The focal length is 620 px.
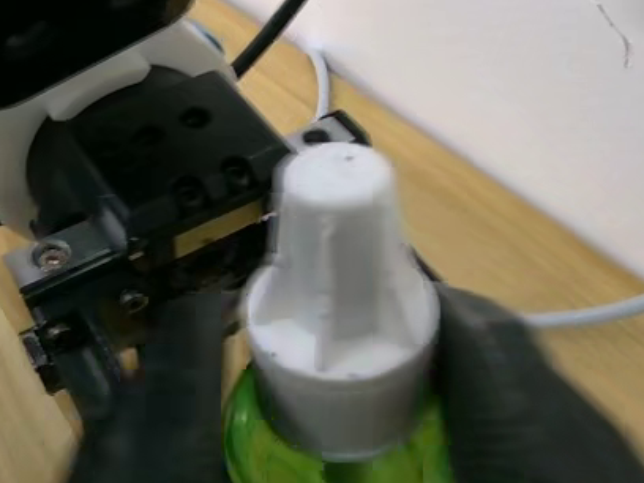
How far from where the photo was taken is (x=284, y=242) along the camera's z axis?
0.075 metres

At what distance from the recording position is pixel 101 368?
0.366ft

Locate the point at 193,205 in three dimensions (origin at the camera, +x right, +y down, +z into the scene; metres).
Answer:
(-0.024, -0.006, 0.113)

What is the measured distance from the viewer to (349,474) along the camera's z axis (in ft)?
0.298

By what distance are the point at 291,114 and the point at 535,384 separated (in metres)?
0.328

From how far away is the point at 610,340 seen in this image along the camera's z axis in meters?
0.285

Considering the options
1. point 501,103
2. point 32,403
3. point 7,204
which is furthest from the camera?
point 501,103

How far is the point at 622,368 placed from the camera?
0.906 ft

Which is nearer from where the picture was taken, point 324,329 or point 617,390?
point 324,329

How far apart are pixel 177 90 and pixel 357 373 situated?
7.5 cm

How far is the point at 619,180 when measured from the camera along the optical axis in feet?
0.938

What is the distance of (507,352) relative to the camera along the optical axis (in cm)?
7.5

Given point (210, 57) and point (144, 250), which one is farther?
point (210, 57)

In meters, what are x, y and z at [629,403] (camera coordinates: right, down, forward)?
(0.128, 0.068, 0.267)

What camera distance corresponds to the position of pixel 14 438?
9.90 inches

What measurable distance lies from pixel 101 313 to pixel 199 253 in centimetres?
2.2

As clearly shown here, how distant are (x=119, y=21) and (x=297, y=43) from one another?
34.8cm

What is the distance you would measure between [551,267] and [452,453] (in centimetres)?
25.1

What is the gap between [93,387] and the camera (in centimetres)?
11.0

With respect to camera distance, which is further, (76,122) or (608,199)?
(608,199)

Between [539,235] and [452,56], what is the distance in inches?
4.04

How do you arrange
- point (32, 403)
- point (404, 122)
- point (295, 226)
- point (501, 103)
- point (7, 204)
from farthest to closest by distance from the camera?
point (404, 122) → point (501, 103) → point (32, 403) → point (7, 204) → point (295, 226)

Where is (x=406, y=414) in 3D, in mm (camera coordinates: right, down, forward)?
(11, 24, 85)
